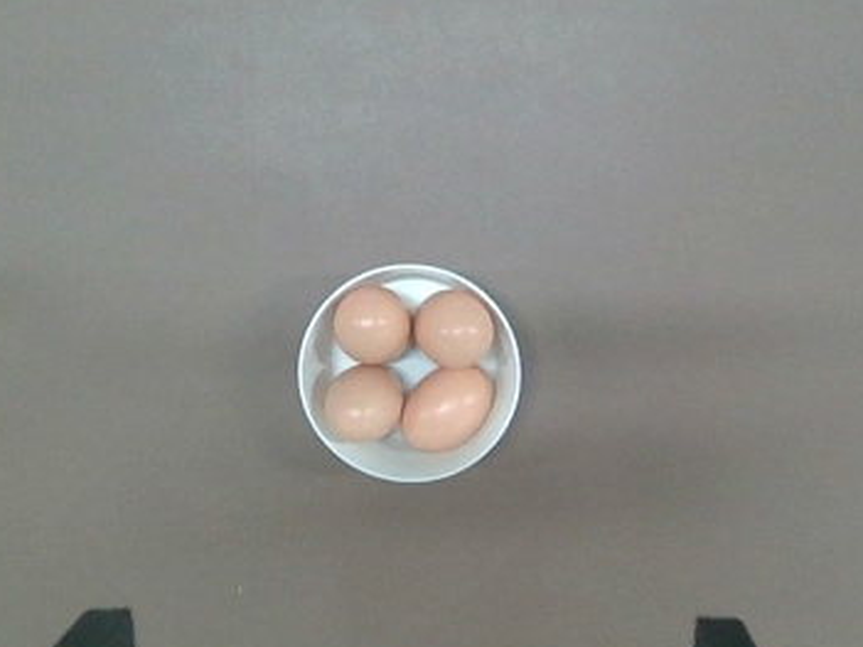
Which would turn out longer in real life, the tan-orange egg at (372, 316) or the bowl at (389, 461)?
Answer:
bowl
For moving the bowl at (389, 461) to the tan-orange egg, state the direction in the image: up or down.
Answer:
up
